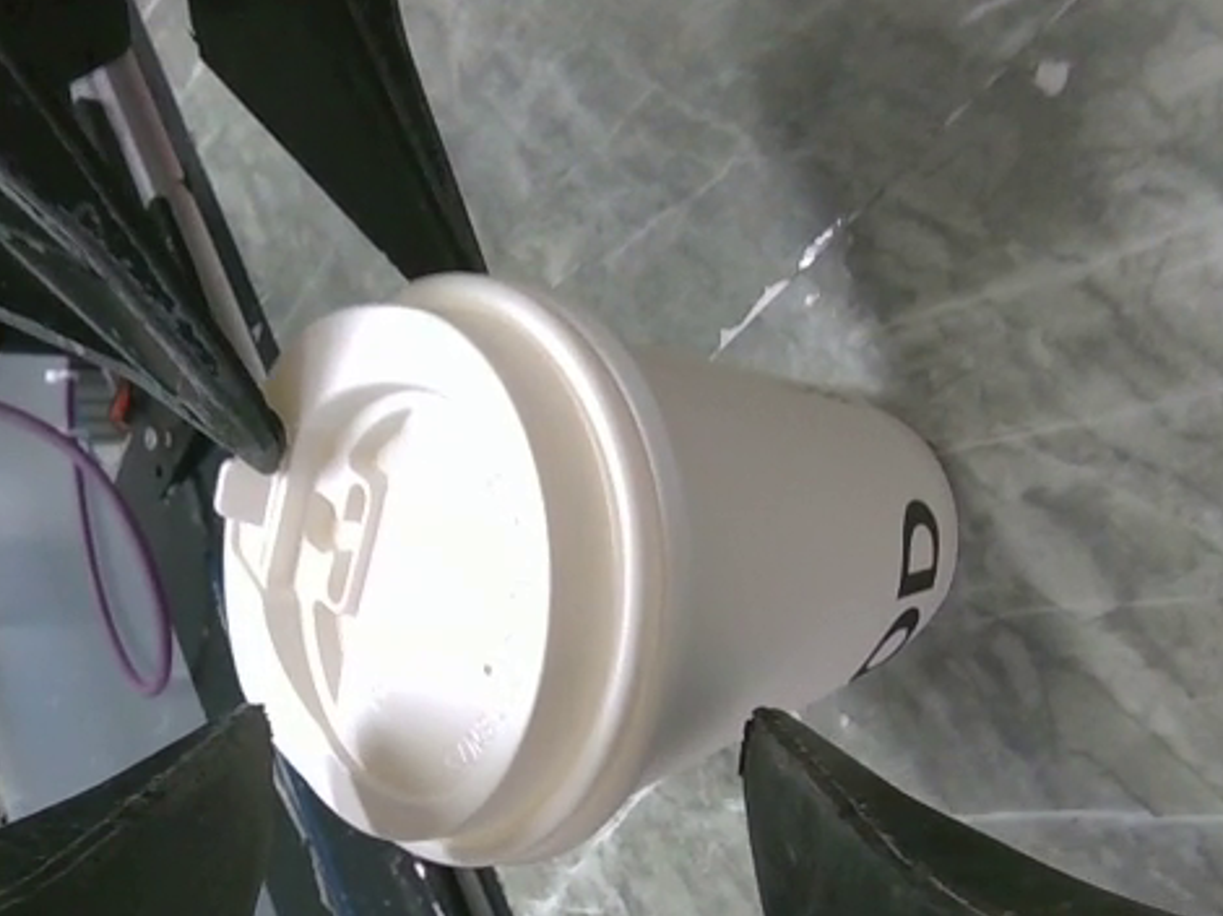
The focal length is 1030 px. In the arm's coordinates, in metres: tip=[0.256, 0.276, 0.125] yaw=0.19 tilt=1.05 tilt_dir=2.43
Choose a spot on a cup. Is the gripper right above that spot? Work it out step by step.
Cup: pixel (735, 610)
Where the gripper would land: (508, 730)
Offset right in the picture ≈ 0.023 m
Offset up in the picture ≈ 0.018 m
Picture right, in the arm's axes = (cos(yaw), sin(yaw)) = (cos(0.19), sin(0.19)) = (0.982, 0.189)
Picture up, in the arm's axes = (-sin(yaw), cos(yaw)) = (-0.189, 0.982)
Move = offset right × picture right + offset up × picture up = 0.023 × (0.982, 0.189) + 0.018 × (-0.189, 0.982) = (0.019, 0.022) m
New position = tip + move = (0.256, 0.276) + (0.019, 0.022) = (0.275, 0.298) m
Distance to move = √(0.019² + 0.022²) = 0.029 m
Lined up (within 0.02 m)? 0.029 ≥ 0.02, so no
